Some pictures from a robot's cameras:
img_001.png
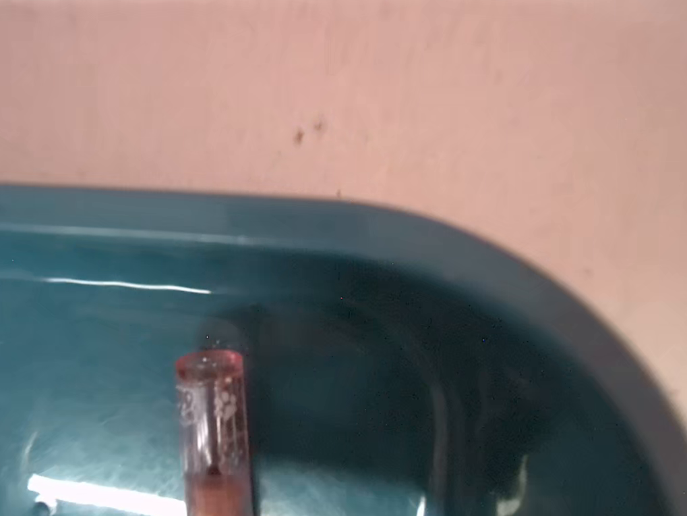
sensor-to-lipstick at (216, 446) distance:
11.0 centimetres
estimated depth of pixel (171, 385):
11.9 centimetres
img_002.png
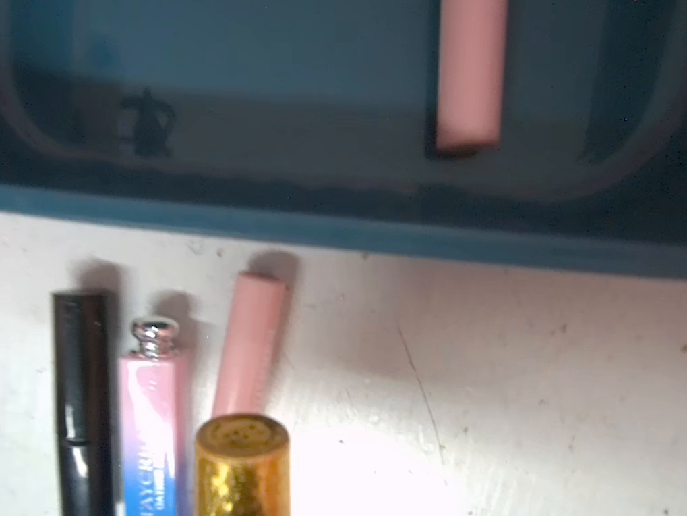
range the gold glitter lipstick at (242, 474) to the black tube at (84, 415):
10.1 centimetres
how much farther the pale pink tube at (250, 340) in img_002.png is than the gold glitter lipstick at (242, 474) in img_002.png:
7.4 centimetres
